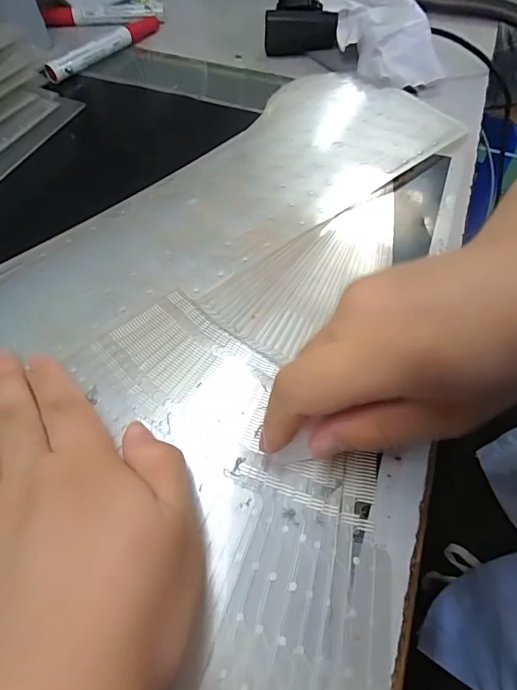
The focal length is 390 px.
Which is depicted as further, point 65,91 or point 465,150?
point 65,91

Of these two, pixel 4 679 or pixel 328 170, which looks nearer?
pixel 4 679

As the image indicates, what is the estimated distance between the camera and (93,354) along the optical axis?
0.698 feet

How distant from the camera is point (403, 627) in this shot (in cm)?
16.2

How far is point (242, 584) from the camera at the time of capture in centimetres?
16.5

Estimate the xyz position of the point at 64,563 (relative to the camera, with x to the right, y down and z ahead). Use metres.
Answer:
(-0.064, 0.071, 0.129)

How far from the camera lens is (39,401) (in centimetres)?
18.4

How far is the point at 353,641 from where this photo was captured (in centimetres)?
15.9

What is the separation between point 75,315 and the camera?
22.5cm

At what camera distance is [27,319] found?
22.4 cm

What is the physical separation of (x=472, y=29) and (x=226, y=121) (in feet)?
1.026

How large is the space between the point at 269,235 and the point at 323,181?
67mm

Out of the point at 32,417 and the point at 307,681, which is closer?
the point at 307,681

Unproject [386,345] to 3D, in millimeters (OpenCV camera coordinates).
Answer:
(42, 0, 131)

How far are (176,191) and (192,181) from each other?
0.014m

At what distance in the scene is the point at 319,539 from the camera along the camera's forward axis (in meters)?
0.175

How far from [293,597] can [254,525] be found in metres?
0.031

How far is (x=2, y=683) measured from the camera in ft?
0.342

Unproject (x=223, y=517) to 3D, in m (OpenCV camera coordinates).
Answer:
(-0.016, 0.076, 0.176)

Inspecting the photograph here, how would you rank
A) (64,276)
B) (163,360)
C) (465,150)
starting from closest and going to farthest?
(163,360) → (64,276) → (465,150)

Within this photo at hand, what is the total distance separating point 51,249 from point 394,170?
0.250 metres

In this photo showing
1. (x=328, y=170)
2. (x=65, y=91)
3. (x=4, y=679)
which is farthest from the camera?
(x=65, y=91)

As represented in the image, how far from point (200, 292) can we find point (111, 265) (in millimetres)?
64
